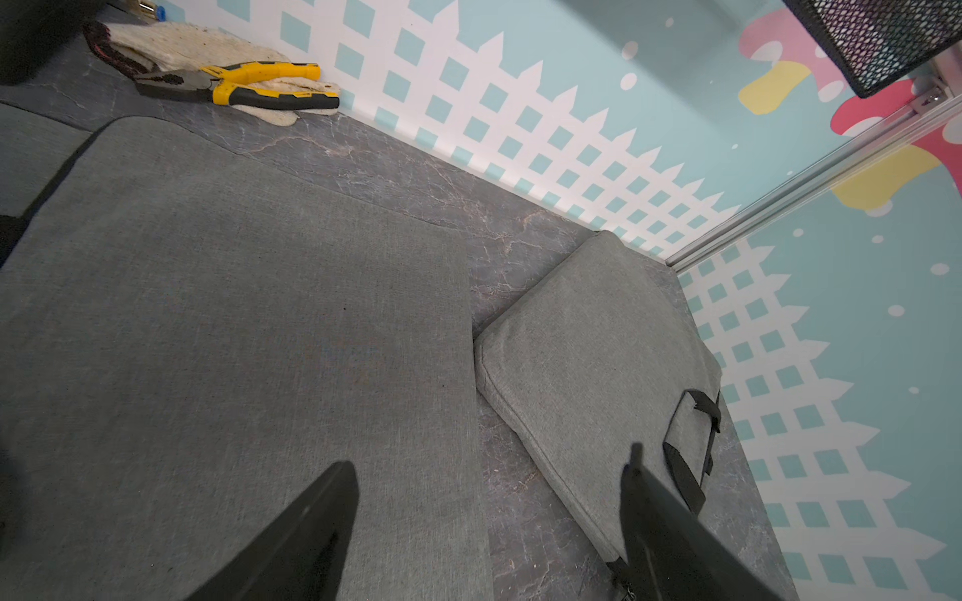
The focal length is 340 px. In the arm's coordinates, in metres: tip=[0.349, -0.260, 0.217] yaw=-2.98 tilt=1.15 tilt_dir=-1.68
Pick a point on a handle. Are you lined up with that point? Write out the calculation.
Handle: at (228, 92)
Where the gripper would land if lowered vertically: (349, 517)
Error right in the picture ≈ -0.187 m
Error up in the picture ≈ 0.333 m
Picture right, in the arm's axes = (cos(yaw), sin(yaw)) = (cos(-2.98), sin(-2.98)) = (-0.987, -0.161)
Picture up, in the arm's axes = (-sin(yaw), cos(yaw)) = (0.161, -0.987)
Move = error right × picture right + error up × picture up = -0.187 × (-0.987, -0.161) + 0.333 × (0.161, -0.987) = (0.238, -0.299) m
Goal = tip + move = (0.349, -0.260) + (0.238, -0.299) = (0.587, -0.559) m
Distance to move = √(0.238² + (-0.299)²) = 0.382 m
Lined up (within 0.02 m)? 0.382 ≥ 0.02, so no
